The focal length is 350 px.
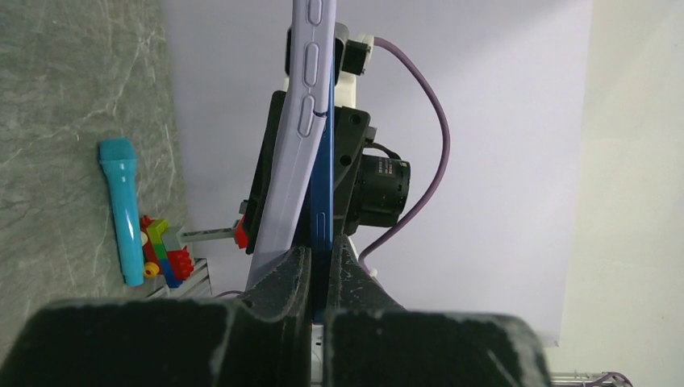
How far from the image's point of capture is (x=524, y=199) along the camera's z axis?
2.595 ft

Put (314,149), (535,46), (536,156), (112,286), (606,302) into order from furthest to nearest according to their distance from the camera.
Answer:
(606,302) > (536,156) > (535,46) > (112,286) > (314,149)

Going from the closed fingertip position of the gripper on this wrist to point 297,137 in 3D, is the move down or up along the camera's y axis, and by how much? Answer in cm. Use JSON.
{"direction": "up", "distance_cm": 3.6}

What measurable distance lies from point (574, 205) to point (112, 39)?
0.98 meters

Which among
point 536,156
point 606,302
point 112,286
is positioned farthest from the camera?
point 606,302

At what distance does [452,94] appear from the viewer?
73.6cm

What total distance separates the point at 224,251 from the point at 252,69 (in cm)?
42.2

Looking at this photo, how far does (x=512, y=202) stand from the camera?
0.79 m

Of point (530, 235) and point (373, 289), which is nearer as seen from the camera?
point (373, 289)

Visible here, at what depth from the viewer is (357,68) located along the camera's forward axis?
271mm

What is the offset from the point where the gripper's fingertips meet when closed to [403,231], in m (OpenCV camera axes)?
(0.152, 0.067, 0.665)

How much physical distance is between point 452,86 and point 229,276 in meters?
0.67

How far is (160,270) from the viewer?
618 mm

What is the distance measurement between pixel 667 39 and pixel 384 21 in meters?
0.59

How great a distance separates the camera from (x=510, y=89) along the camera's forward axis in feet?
2.40

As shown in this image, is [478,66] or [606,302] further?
[606,302]

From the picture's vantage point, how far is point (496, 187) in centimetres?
78.4

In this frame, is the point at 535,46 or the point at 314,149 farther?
the point at 535,46

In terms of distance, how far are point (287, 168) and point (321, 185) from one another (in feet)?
0.05

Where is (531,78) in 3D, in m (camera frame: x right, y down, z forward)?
(0.402, -0.246, 0.726)

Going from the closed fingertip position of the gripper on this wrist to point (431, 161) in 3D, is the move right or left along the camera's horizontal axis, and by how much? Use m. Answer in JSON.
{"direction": "right", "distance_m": 0.206}

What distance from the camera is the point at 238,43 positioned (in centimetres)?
74.1

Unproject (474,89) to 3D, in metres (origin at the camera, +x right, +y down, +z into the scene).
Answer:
(0.283, -0.224, 0.733)

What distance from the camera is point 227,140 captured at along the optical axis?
0.78m

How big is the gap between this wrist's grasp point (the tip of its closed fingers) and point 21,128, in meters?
0.47

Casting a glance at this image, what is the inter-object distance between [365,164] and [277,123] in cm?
12.1

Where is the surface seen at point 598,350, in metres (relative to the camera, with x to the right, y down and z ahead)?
(0.677, 0.408, 0.907)
